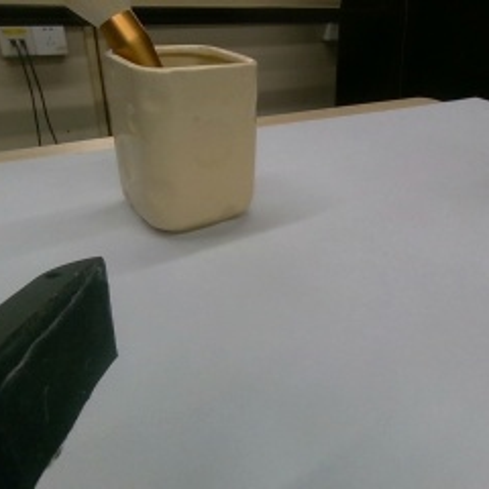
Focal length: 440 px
If the wall socket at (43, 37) and the cup swapped places, which way would the wall socket have to move across the image, right or left? Right
Measuring x from the photo's centre, increasing to the right, is the wall socket's horizontal error positive or negative? Negative
Under the convention that brightness falls off with distance from the lens in a depth image, which object shows up more brightly, the cup or the wall socket? The cup
